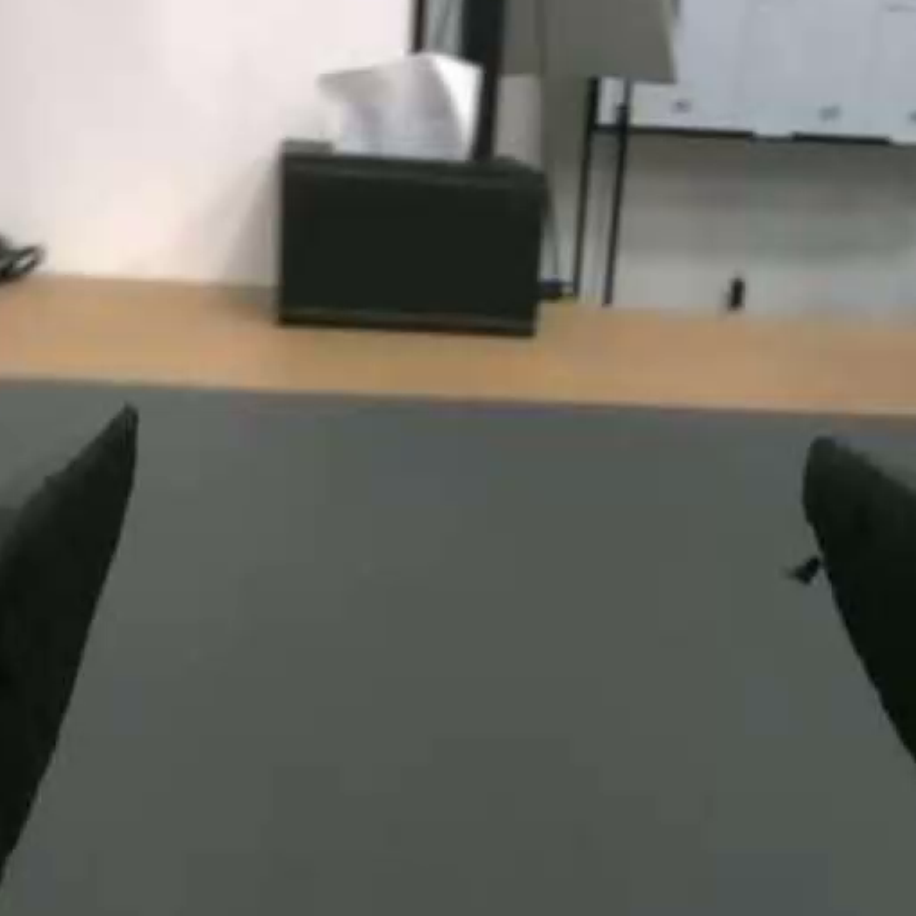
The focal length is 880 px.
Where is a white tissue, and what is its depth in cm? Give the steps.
Location: (410, 108)
Endpoints: (325, 106), (476, 106)
Span in pixels = 476 - 325 = 151 px
Physical span ≈ 11.6 cm
Distance = focal length * physical span / span in pixels = 880 * 11.6 / 151 = 67.6 cm
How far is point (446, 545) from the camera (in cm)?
38.2
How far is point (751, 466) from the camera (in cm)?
47.9
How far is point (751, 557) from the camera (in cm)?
38.6
